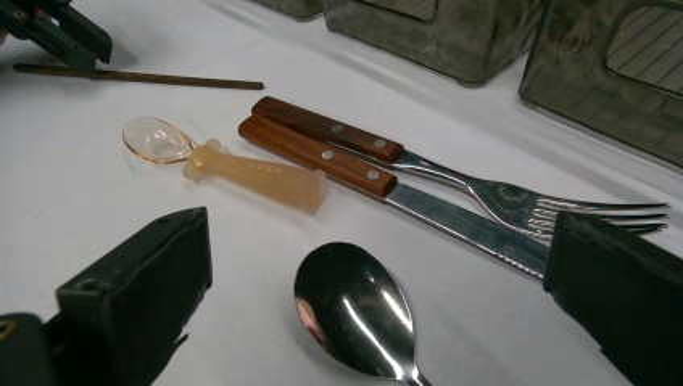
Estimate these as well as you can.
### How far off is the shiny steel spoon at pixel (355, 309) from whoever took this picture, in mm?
118

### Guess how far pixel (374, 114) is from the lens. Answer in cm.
20.6

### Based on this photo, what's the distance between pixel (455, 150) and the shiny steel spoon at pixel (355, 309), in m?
0.101

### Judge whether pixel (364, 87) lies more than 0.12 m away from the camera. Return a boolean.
true

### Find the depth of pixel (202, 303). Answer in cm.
14.2

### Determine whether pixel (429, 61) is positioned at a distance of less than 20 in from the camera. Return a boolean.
true

